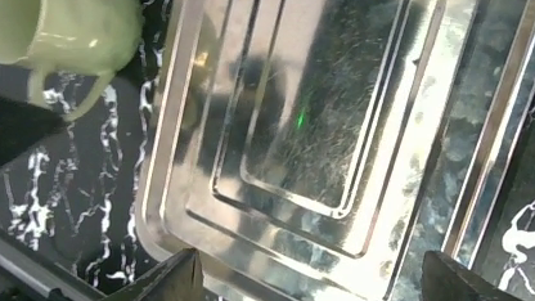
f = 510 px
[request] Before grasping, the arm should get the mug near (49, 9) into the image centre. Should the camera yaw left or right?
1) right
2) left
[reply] 2
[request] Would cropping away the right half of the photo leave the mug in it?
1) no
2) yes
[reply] 2
